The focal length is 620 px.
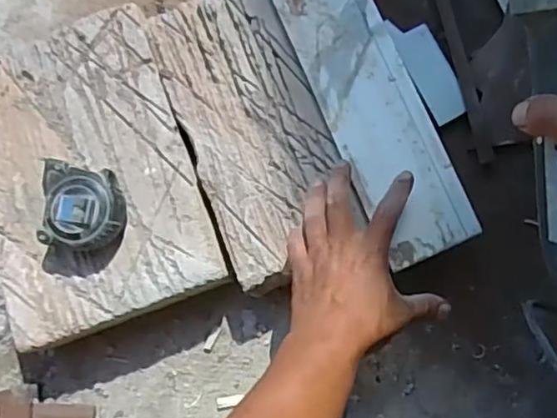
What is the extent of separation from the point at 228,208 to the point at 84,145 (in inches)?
6.07

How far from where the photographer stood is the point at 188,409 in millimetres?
655

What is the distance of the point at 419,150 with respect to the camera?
1.865ft

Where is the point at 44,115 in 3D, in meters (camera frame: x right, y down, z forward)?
(-0.224, -0.092, 0.648)

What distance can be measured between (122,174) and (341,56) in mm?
239

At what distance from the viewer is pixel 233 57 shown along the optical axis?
628 millimetres

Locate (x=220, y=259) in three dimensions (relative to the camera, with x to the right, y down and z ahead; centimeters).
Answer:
(-5.3, 4.8, 61.5)

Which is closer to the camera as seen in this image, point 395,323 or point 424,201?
point 395,323

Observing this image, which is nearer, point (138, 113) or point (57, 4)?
point (138, 113)

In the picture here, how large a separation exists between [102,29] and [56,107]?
0.292 feet

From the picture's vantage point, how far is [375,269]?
1.636 ft

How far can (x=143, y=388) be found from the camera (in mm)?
665

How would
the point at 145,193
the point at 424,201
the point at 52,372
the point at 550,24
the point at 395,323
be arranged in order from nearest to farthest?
1. the point at 550,24
2. the point at 395,323
3. the point at 424,201
4. the point at 145,193
5. the point at 52,372

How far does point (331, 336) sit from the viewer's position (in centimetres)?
45.1

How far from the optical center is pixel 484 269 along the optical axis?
24.13 inches

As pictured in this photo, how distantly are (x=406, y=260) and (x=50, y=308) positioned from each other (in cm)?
33.0

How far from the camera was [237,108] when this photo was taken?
622 millimetres

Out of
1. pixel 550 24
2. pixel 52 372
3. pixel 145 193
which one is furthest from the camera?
pixel 52 372

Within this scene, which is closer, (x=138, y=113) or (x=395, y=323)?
(x=395, y=323)

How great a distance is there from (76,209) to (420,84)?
14.24 inches

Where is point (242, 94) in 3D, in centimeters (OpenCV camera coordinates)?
(-3.4, -11.3, 62.2)

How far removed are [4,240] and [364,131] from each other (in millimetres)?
354

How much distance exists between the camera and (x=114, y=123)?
0.63 meters
